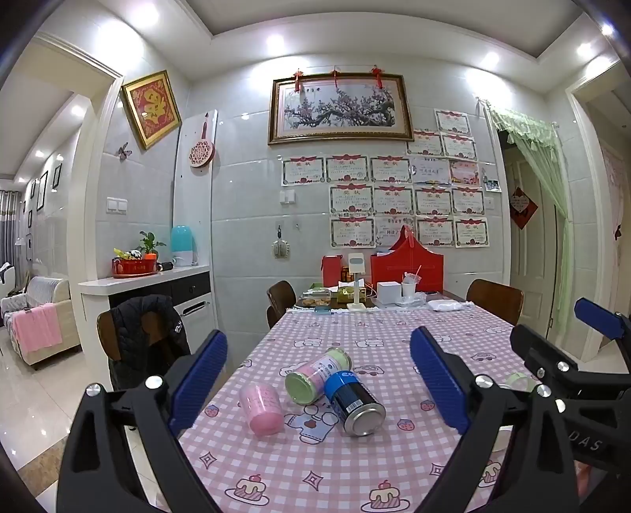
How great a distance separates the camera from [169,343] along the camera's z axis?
3.013 ft

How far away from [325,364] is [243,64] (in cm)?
220.8

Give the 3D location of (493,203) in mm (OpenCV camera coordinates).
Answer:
(1245, -427, 1349)

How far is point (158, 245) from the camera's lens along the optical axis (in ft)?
4.36

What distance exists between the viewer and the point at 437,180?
1.39 m

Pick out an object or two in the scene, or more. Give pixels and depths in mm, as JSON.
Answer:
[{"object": "blue can", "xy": [353, 402], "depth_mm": 301}, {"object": "pink cup", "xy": [260, 410], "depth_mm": 298}, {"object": "green jar", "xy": [317, 374], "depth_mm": 391}, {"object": "checked tablecloth", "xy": [315, 465], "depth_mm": 239}]

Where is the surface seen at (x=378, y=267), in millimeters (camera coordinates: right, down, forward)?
(335, 19, 1295)

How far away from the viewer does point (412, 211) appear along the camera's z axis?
4.696 ft

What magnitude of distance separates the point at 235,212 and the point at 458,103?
1849 mm

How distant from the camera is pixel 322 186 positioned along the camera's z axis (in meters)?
1.48

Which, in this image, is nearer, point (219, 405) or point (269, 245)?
point (219, 405)

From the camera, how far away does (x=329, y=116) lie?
1423 millimetres

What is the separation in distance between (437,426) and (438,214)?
4.587 feet

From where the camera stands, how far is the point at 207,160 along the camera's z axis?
1485 millimetres

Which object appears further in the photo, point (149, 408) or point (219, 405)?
point (219, 405)

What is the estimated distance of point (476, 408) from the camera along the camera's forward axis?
0.06 m

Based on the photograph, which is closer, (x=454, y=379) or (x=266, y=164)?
(x=454, y=379)

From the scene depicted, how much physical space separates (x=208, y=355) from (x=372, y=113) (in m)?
1.72
